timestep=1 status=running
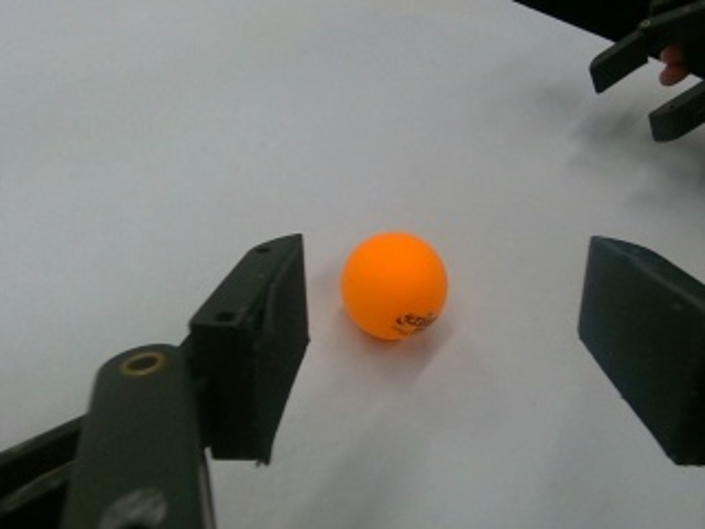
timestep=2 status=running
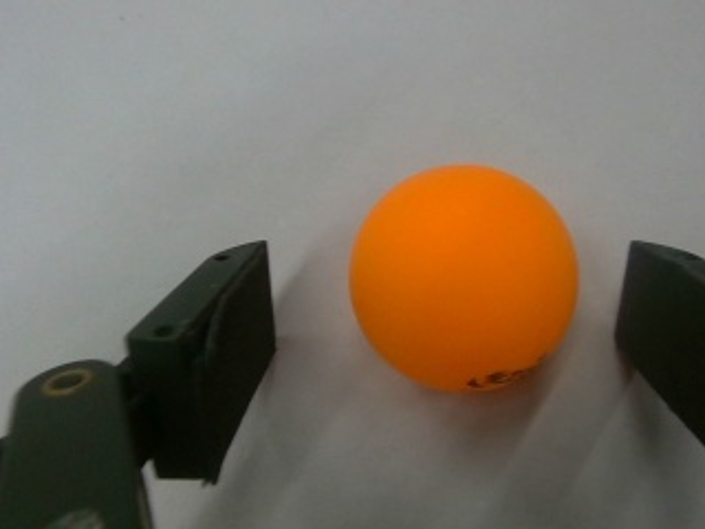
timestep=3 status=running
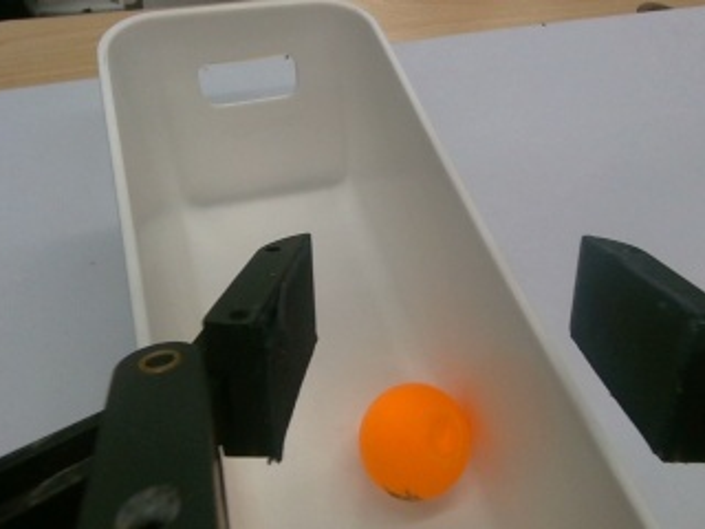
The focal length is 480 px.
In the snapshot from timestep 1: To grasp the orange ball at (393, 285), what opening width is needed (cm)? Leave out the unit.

4

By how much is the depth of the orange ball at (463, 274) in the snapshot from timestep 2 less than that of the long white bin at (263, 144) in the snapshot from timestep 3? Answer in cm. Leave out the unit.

16

